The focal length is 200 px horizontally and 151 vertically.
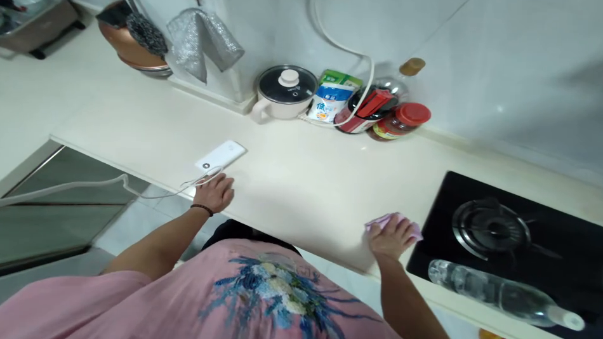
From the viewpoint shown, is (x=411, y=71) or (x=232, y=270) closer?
(x=232, y=270)

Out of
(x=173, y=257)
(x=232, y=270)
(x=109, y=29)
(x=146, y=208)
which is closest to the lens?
(x=232, y=270)

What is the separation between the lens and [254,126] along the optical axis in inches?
25.04

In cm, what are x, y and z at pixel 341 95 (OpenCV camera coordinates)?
(11.7, -29.8, 63.8)

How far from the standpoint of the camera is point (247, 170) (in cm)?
61.1

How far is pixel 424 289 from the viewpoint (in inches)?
23.65

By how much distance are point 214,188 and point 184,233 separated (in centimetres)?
18.5

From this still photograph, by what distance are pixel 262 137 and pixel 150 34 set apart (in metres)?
0.414

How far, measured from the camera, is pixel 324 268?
4.771ft

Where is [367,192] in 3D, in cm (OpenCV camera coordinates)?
(20.1, 9.5, 69.8)

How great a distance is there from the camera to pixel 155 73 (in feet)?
1.993

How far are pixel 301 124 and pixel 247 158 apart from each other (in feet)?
0.775

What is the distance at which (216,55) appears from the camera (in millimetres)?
399

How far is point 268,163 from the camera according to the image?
635 millimetres

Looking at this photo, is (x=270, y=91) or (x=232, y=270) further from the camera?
(x=270, y=91)

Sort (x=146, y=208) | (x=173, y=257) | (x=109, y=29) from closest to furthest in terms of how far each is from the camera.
(x=173, y=257) < (x=109, y=29) < (x=146, y=208)

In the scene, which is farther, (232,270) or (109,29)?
(109,29)

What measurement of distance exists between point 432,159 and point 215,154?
0.687m

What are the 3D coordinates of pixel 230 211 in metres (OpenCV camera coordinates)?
(-0.203, 0.158, 0.555)

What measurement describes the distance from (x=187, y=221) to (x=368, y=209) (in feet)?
1.703

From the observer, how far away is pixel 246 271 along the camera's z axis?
0.218m

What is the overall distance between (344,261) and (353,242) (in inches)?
2.82

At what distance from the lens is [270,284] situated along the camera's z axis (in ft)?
0.700
